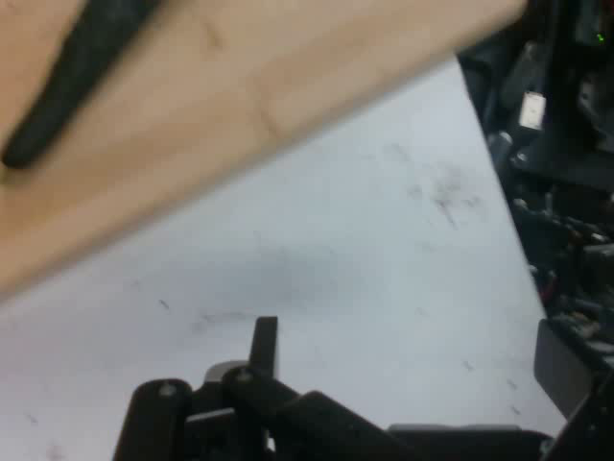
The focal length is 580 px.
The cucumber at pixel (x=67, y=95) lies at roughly 33 centimetres from the camera.
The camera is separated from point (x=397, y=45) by 38 centimetres.
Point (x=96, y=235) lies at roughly 34 centimetres from the camera.
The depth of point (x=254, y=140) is 35 centimetres.
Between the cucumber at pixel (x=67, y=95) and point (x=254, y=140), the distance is 11 centimetres.
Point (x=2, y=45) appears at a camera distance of 38 centimetres.
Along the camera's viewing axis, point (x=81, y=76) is 34 centimetres out.
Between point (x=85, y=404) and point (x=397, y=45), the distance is 29 centimetres.
